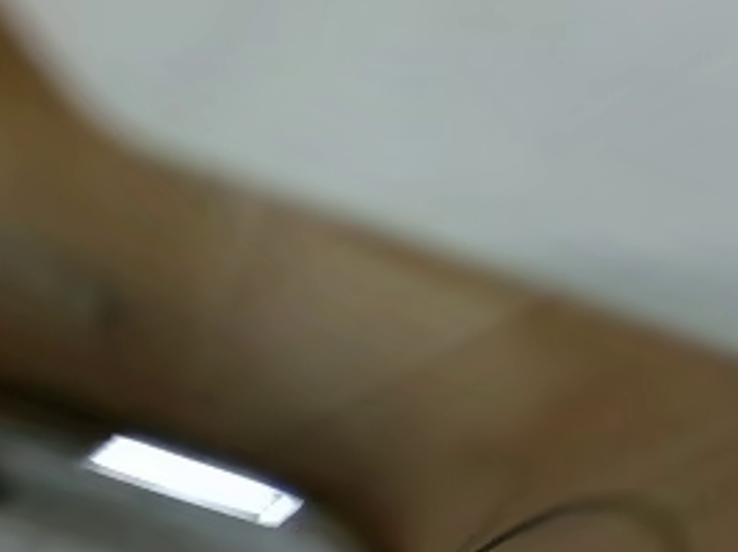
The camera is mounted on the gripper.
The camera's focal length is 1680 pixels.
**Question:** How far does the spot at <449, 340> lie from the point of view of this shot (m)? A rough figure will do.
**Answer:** In camera coordinates, the spot at <449, 340> has a depth of 1.20 metres.

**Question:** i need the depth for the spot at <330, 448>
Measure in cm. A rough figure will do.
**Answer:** The spot at <330, 448> sits 121 centimetres from the camera.

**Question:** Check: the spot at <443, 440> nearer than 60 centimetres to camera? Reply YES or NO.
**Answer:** NO

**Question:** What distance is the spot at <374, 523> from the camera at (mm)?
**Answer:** The distance between the lens and the spot at <374, 523> is 1210 millimetres.

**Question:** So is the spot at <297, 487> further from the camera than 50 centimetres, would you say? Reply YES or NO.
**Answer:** YES

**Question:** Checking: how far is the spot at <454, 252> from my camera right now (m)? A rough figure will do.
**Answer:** Along the camera's viewing axis, the spot at <454, 252> is 0.40 metres out.

